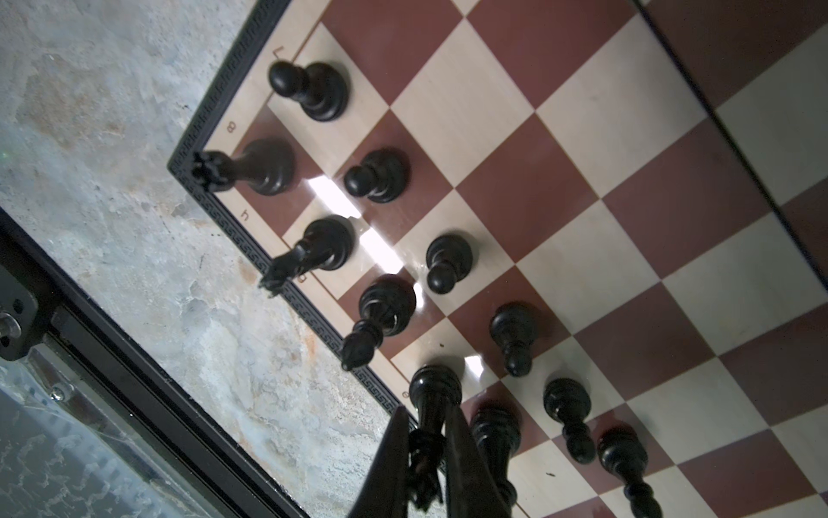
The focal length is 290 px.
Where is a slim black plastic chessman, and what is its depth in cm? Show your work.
Pixel: (323, 249)
Endpoints: (273, 295), (348, 223)
Apparent size = √((348 − 273)² + (295 − 223)²) = 104 px
Actual size ≈ 3.5 cm
Depth = focal length × actual size / apparent size = 290 × 3.5 / 104 = 9.8 cm
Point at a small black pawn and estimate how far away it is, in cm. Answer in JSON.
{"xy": [315, 85], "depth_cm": 8.2}
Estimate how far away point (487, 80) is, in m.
0.085
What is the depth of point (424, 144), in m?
0.093
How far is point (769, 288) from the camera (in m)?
0.085
